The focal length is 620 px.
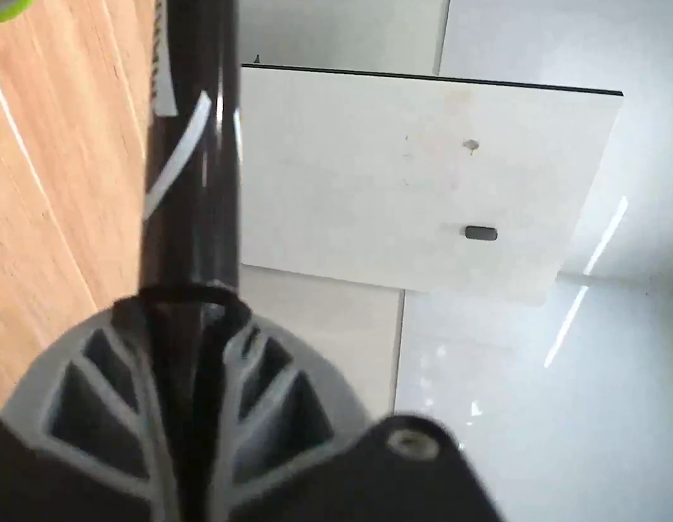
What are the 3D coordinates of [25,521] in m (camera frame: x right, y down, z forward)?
(-0.032, 0.029, 0.063)

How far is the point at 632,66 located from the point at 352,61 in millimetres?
1016

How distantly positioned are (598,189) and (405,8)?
3.988ft

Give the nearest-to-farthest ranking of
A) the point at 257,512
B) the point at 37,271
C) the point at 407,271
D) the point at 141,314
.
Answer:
the point at 257,512, the point at 141,314, the point at 37,271, the point at 407,271

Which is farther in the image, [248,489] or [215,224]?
[215,224]

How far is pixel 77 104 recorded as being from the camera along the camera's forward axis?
0.54m

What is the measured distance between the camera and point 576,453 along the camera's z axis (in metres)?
2.85

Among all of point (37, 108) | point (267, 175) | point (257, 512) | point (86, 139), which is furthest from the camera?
point (267, 175)

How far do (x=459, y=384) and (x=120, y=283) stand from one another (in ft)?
8.12

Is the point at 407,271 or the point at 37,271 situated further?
the point at 407,271

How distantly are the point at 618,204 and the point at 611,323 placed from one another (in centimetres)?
65.6

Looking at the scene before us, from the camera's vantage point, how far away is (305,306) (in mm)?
3218

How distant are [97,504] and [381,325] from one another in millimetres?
3123

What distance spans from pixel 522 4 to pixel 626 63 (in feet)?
1.52

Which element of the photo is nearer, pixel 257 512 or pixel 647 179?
pixel 257 512

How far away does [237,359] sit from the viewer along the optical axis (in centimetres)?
10.1

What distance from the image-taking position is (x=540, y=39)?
7.345 ft

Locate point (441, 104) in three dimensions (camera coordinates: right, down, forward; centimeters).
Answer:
(38.0, -53.8, 219.3)

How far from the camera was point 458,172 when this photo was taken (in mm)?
2439

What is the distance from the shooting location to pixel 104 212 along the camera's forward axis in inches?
25.80

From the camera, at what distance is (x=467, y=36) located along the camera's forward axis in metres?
2.26

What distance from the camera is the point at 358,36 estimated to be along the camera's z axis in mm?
2303

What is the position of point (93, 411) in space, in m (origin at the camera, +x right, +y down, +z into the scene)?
(-0.034, 0.023, 0.088)
